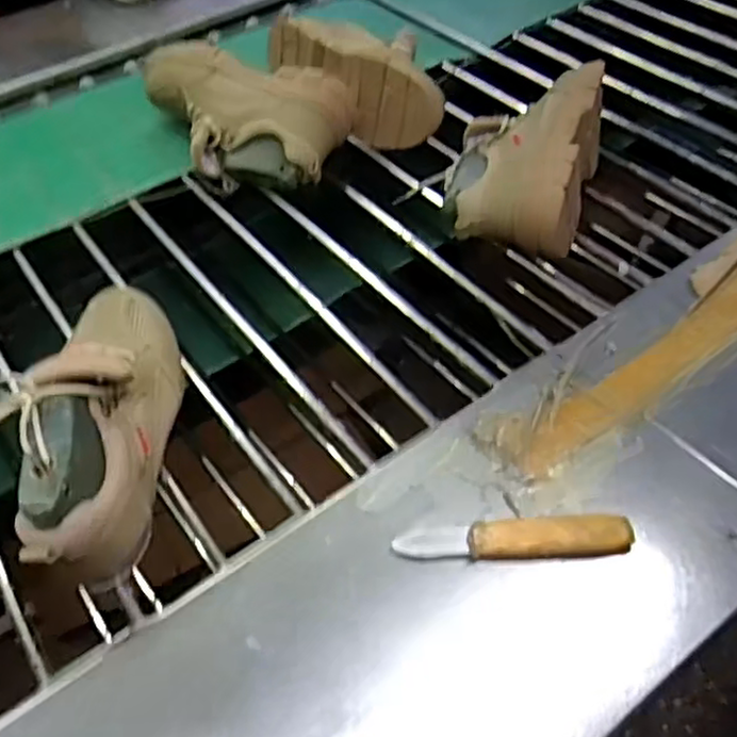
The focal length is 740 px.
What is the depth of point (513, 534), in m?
0.510
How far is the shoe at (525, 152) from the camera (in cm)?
80.0
